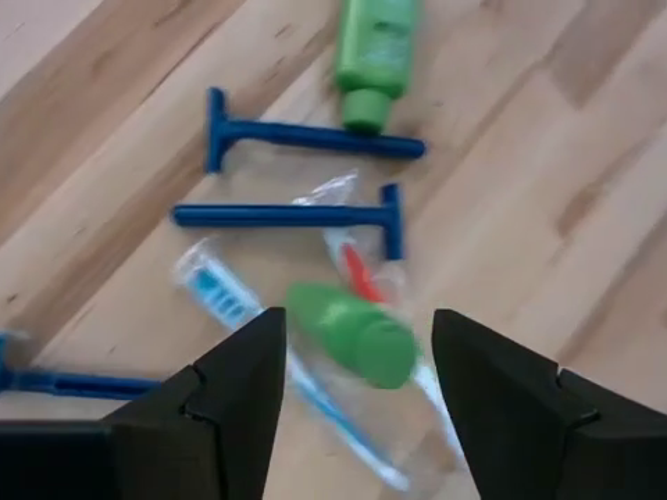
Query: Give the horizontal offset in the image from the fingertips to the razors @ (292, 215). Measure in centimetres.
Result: 2.2 centimetres to the left or so.
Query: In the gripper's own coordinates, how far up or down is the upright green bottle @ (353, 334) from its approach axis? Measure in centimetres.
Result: Move the gripper 2.1 centimetres down.
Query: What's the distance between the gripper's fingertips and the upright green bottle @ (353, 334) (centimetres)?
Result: roughly 4.1 centimetres
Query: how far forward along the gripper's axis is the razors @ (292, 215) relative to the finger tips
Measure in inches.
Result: About 4.6 inches, forward only.
